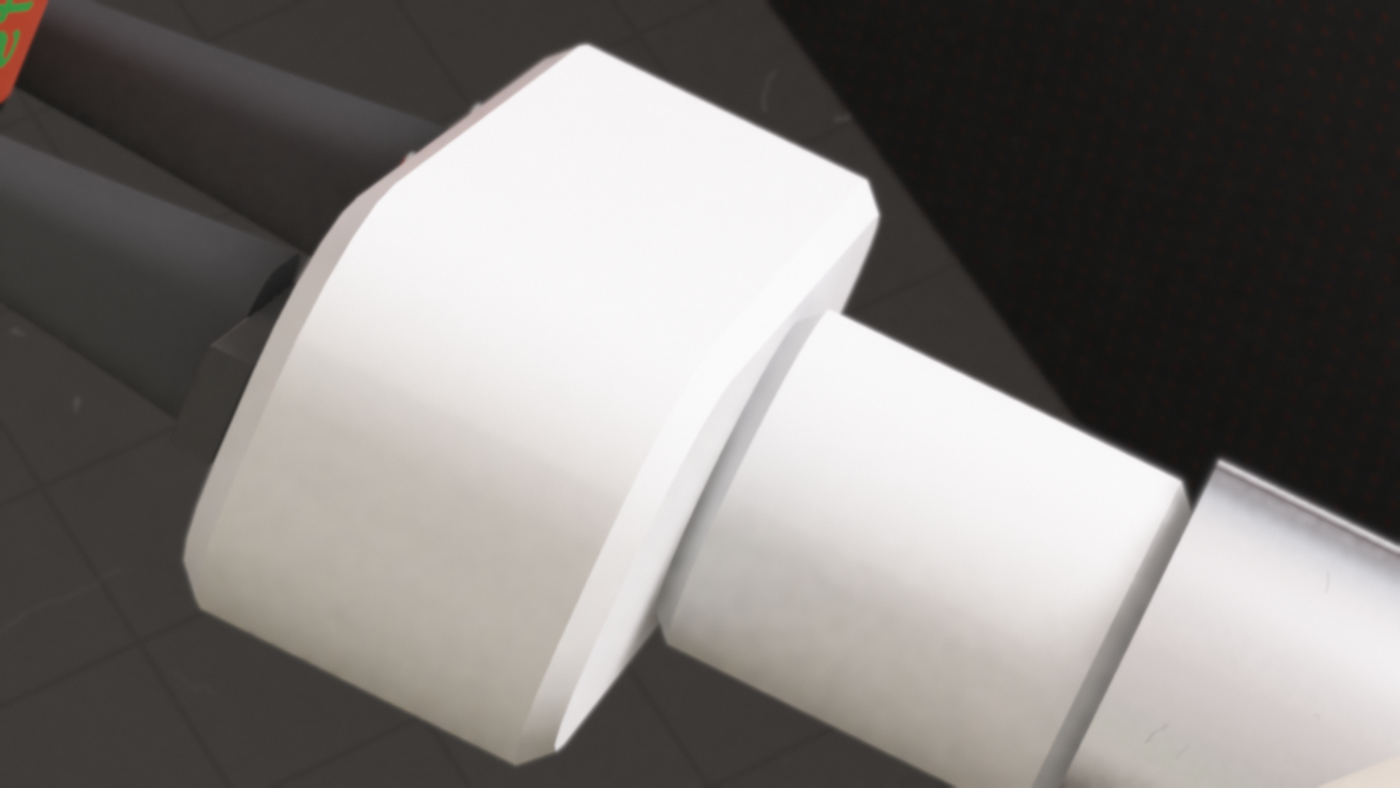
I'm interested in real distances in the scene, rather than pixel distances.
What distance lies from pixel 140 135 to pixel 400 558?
0.395 ft

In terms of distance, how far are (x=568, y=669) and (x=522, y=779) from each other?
444 millimetres

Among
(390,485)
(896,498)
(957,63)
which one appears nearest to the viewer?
(390,485)

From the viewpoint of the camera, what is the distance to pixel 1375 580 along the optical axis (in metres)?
0.68

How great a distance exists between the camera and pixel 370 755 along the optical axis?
107.8 cm

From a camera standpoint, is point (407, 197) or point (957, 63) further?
point (957, 63)

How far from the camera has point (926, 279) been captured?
1.15 metres

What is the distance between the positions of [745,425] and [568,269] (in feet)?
0.14

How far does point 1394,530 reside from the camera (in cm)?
150.5

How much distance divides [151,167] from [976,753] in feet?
1.63

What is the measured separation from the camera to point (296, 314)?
635 millimetres

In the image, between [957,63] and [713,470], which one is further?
[957,63]

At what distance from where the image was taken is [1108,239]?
1.59m

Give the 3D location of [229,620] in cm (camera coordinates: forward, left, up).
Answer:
(65.5, 5.4, -2.6)

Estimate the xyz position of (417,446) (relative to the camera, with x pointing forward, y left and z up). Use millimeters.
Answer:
(633, 32, -6)

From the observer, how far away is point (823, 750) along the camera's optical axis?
108.8 centimetres

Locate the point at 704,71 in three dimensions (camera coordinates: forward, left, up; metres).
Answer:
(1.174, -0.001, 0.067)

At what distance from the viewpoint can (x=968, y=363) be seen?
114.0cm

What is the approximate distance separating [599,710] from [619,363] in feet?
1.50

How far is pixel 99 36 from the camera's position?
735 mm

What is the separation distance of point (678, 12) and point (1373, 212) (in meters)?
0.32

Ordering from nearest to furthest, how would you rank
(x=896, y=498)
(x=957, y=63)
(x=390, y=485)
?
(x=390, y=485), (x=896, y=498), (x=957, y=63)
